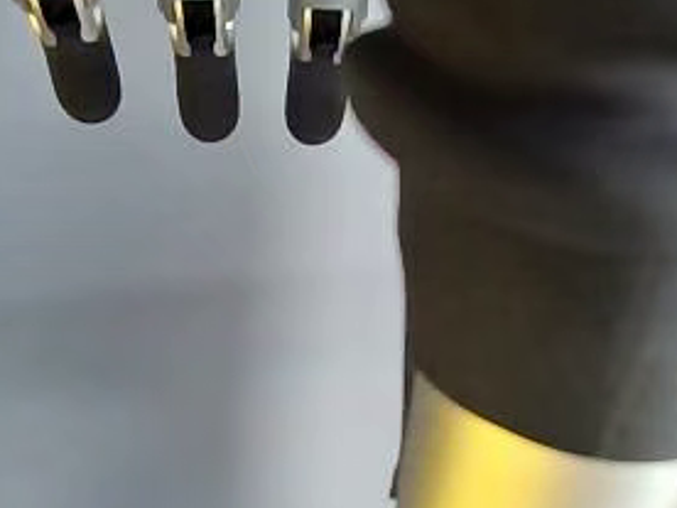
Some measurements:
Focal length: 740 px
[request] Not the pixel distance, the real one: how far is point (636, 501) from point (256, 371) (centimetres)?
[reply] roughly 51.4 centimeters
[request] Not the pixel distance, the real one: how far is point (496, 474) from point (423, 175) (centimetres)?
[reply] roughly 3.7 centimeters
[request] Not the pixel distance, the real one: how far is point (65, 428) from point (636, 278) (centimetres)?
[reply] roughly 55.1 centimeters
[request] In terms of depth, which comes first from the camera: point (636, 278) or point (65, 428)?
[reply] point (636, 278)
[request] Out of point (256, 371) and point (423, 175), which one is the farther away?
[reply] point (256, 371)
